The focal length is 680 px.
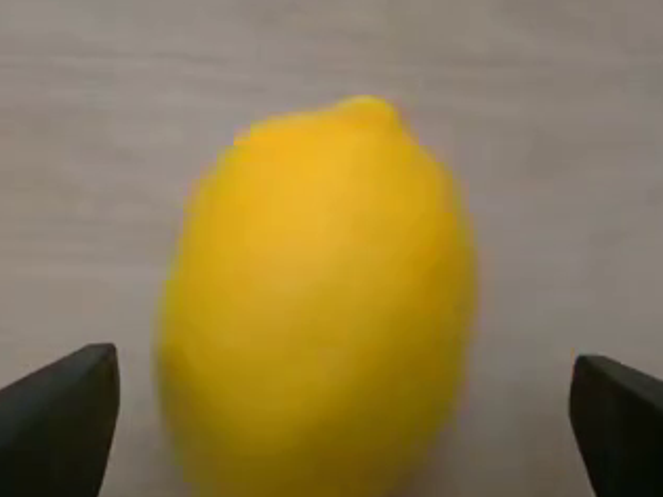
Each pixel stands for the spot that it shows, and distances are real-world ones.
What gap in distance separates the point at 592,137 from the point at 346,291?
76 millimetres

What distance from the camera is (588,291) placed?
13.6cm

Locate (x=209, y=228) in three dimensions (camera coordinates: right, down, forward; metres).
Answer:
(-0.019, -0.003, 0.103)

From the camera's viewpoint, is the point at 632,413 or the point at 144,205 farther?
the point at 144,205

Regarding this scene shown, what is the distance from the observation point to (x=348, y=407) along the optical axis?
9.4 cm

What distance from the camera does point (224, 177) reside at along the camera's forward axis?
4.22 inches

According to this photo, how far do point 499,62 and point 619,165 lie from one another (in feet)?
0.106

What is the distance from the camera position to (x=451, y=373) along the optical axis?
10.6cm

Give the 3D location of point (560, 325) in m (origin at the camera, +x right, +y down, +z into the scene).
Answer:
(0.044, 0.015, 0.134)

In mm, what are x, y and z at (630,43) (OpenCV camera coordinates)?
(62, -43, 146)

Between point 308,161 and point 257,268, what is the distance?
0.018 meters

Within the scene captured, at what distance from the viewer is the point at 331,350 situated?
9.2cm

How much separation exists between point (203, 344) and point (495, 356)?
0.062 metres

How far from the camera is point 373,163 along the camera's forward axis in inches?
4.03

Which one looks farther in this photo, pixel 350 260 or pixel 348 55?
pixel 348 55

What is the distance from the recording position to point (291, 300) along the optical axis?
0.305 feet

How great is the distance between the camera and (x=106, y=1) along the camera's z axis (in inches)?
5.97

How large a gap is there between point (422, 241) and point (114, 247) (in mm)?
71

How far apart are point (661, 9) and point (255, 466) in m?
0.125

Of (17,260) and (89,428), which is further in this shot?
(17,260)

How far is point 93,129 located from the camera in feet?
0.477
